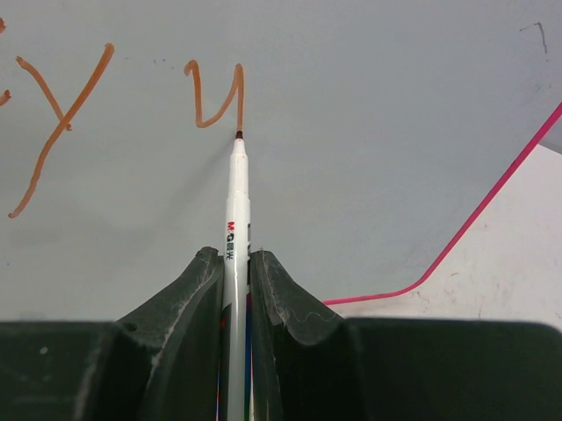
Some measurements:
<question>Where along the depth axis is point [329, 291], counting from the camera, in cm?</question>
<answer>29.6</answer>
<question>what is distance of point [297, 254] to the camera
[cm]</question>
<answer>24.3</answer>
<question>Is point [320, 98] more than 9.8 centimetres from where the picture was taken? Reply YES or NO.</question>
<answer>YES</answer>
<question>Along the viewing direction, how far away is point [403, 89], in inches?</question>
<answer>6.6</answer>
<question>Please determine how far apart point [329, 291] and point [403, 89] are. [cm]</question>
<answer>17.2</answer>
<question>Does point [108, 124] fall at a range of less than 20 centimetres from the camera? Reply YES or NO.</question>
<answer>YES</answer>
